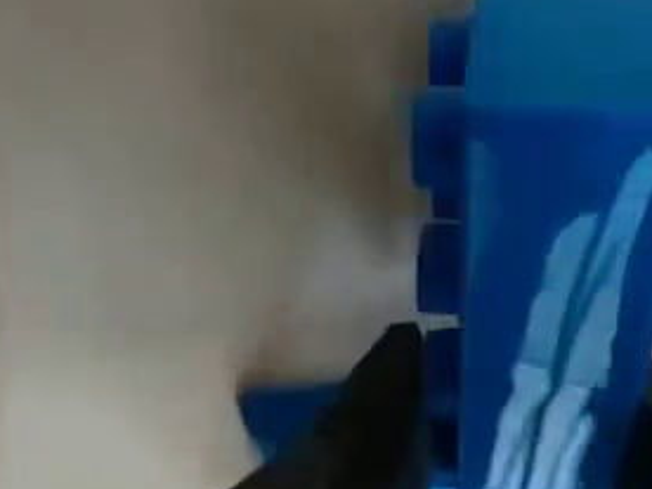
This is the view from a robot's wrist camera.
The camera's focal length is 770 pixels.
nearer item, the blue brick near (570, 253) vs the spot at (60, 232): the blue brick near (570, 253)
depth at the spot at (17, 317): 12.8 centimetres
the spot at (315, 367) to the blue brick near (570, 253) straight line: 7.6 centimetres
